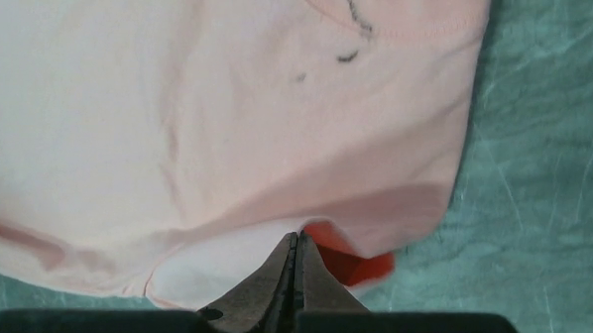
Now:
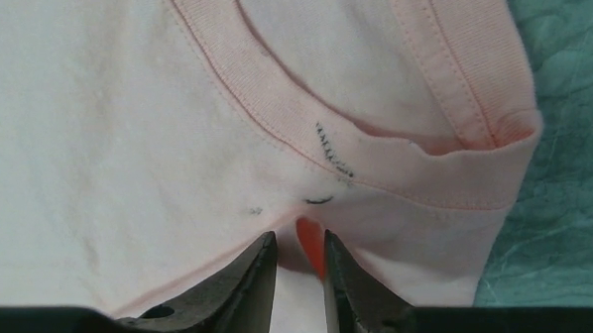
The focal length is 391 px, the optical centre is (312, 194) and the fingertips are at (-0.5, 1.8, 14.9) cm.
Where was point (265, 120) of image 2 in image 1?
out of view
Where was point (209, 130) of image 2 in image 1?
[271, 9]
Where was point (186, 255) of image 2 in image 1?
[245, 128]
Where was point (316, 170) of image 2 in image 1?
[346, 32]
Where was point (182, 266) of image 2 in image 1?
[241, 139]
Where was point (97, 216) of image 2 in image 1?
[181, 104]
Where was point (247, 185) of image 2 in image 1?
[295, 55]
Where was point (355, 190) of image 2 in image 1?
[373, 42]
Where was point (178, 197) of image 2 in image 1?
[244, 75]
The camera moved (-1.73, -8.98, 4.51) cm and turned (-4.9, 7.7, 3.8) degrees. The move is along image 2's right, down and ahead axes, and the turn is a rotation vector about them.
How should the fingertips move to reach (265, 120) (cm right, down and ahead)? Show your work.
In image 1: out of view, so can't triangulate
Depth ≈ 14.8 cm
Right of the camera = (x - centre x) · depth / focal length = (265 - 312) · 14.8 / 391 = -1.8 cm
Down from the camera = (y - centre y) · depth / focal length = (120 - 194) · 14.8 / 391 = -2.8 cm
Offset = (right, down, depth) - fingertips = (-1.8, -2.8, 14.8) - (-0.5, 1.8, 14.9) = (-1.3, -4.6, -0.1) cm
Between the fingers? no
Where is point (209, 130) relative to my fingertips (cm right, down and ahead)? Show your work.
In image 1: (271, 9)
Lens distortion: small
Without the rotation = (271, 9) rotated by (4.9, -7.7, -3.8) degrees = (199, -34)
Shift in y = -34 - 130 = -164 px
Pixels from centre = -34 - 194 = -228 px
Depth = (focal length · move down - pixels from centre · move ahead) / shift = (391 · (-8.98) - (-228) · 4.51) / (-164) = (-3511.18 - (-1028.28)) / (-164) = -2482.9 / (-164) = 15.1 cm
Right of the camera = (x - centre x) · depth / focal length = (209 - 312) · 15.1 / 391 = -4.0 cm
Down from the camera = (y - centre y) · depth / focal length = (130 - 194) · 15.1 / 391 = -2.5 cm
Offset = (right, down, depth) - fingertips = (-4.0, -2.5, 15.1) - (-0.5, 1.8, 14.9) = (-3.5, -4.3, 0.2) cm
Between the fingers? no
